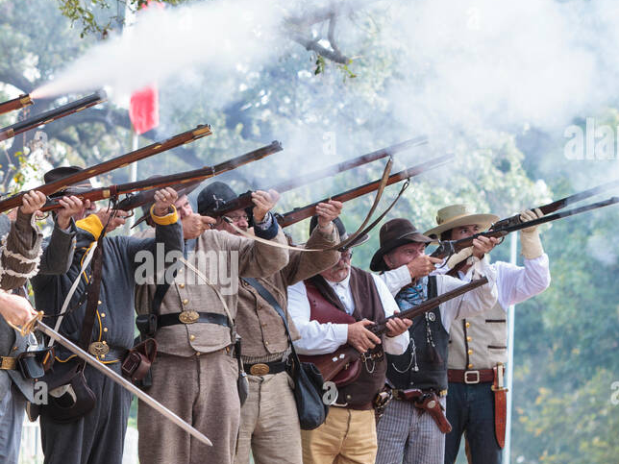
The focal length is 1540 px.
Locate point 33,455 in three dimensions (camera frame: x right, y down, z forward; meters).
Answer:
(-4.58, 3.71, 25.19)

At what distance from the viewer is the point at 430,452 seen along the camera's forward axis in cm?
939

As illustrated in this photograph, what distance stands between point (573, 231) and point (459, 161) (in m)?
7.77

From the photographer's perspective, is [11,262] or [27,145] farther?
[27,145]

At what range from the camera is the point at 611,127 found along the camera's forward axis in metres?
28.2

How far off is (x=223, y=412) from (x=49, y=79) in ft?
78.5

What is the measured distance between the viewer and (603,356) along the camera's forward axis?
36.2 metres

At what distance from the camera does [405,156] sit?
27391 millimetres

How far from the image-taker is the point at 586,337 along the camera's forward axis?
117ft

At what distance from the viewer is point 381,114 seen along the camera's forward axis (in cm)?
2790

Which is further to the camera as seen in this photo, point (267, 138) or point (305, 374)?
point (267, 138)

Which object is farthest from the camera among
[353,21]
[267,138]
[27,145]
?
[267,138]

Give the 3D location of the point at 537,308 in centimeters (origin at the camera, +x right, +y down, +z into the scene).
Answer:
(530, 180, 3640)

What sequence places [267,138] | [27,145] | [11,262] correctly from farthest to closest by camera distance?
[267,138] → [27,145] → [11,262]

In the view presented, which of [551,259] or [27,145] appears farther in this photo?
[551,259]

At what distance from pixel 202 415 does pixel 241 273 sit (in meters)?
0.81

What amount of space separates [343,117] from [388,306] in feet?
63.1

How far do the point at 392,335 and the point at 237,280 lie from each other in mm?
1099

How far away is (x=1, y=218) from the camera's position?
8.39 m

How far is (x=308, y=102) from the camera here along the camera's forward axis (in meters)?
29.4

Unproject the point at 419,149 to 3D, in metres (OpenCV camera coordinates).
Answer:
(1.88, -1.42, 26.90)

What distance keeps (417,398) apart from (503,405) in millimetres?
679

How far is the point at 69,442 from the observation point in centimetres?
786
